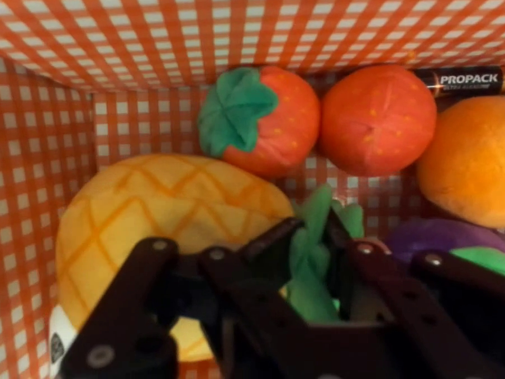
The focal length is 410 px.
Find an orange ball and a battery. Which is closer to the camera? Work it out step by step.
Orange ball: at (491, 164), depth ≈ 18.1 cm
Battery: at (470, 80), depth ≈ 20.1 cm
Compare the depths: 18.1 < 20.1
Closer to the camera: orange ball
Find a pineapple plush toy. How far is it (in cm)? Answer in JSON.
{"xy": [168, 205], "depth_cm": 14.2}
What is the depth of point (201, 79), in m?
0.20
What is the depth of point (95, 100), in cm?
21.8
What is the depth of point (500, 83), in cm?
20.2
